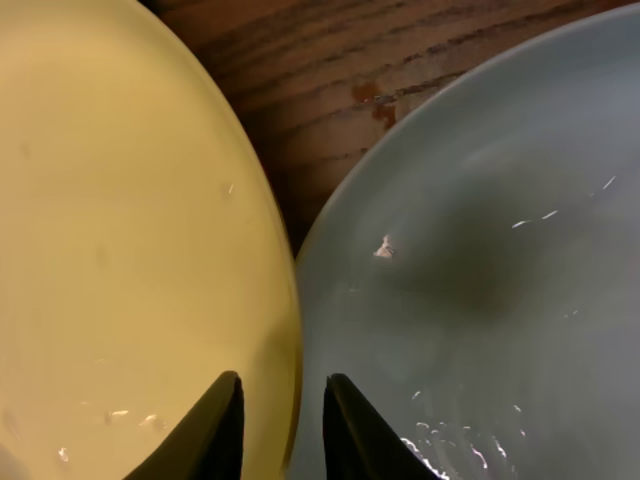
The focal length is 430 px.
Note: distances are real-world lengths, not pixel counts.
Pixel (x=310, y=315) from pixel (x=375, y=319), distance? Tell me briefly.
Around 0.018 metres, point to point.
Of the two, pixel (x=252, y=440) and pixel (x=32, y=363), which is closest to the camera? Tell me briefly.
Pixel (x=252, y=440) is nearer.
Camera-to-pixel (x=375, y=319) range? Tell me briefly.
Somewhere near 0.124 metres.
